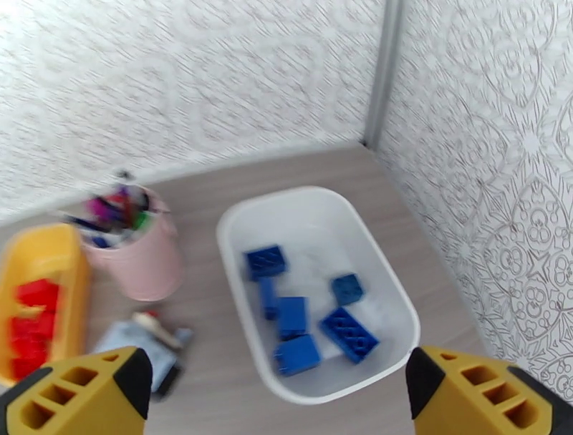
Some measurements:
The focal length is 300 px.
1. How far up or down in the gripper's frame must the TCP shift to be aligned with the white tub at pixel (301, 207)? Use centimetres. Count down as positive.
7.9
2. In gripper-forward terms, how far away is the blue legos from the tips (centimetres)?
17.0
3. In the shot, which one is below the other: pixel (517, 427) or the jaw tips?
pixel (517, 427)
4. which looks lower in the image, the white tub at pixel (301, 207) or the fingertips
the fingertips
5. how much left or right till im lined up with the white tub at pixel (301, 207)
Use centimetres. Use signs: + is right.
2.0
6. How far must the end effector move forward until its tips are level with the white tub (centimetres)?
29.9
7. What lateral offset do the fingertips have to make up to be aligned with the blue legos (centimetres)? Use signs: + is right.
0.9
